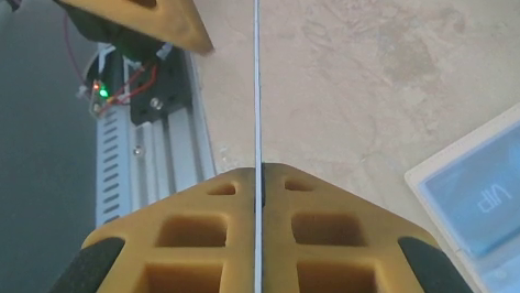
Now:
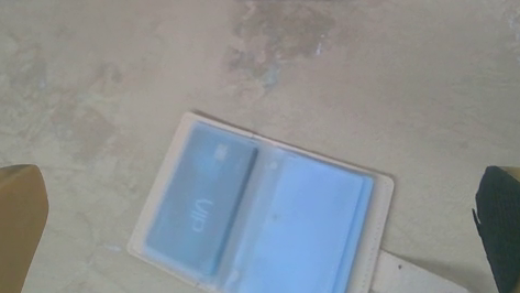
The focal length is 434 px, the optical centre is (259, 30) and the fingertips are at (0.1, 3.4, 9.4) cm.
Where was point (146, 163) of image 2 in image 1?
[454, 119]
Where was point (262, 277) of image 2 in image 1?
out of view
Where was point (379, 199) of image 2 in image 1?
out of view
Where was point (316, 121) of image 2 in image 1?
out of view
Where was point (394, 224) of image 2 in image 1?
out of view
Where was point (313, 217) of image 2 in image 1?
out of view
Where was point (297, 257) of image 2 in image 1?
out of view
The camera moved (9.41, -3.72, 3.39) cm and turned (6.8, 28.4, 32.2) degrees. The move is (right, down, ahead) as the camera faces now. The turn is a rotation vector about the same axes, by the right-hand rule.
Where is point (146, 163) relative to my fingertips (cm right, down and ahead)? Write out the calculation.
Match in image 1: (454, 119)
Lens distortion: small
Corrected for the turn = (454, 119) rotated by (-6.8, -28.4, -32.2) degrees = (268, 108)
Disparity in x = 268 − 146 = 122 px
Pixels from centre = 268 − 259 = 9 px
Depth = (focal length × move right − pixels from centre × move ahead) ÷ disparity = (434 × 9.41 − 9 × 3.39) ÷ 122 = (4083.94 − 30.51) ÷ 122 = 4053.43 ÷ 122 = 33.2 cm
Right of the camera = (x − centre x) × depth ÷ focal length = (146 − 259) × 33.2 ÷ 434 = -8.6 cm
Down from the camera = (y − centre y) × depth ÷ focal length = (163 − 30) × 33.2 ÷ 434 = 10.2 cm
Offset = (right, down, depth) − fingertips = (-8.6, 10.2, 33.2) − (0.1, 3.4, 9.4) = (-8.7, 6.8, 23.8) cm
If I closed now, would that point be between the fingertips? no
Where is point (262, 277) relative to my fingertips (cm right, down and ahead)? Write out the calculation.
Match in image 1: out of view, so can't triangulate
Depth ≈ 26.8 cm
Right of the camera = (x − centre x) × depth ÷ focal length = (262 − 259) × 26.8 ÷ 434 = 0.2 cm
Down from the camera = (y − centre y) × depth ÷ focal length = (277 − 30) × 26.8 ÷ 434 = 15.3 cm
Offset = (right, down, depth) − fingertips = (0.2, 15.3, 26.8) − (0.1, 3.4, 9.4) = (0.1, 11.9, 17.4) cm
If I closed now, would that point be between the fingertips? no
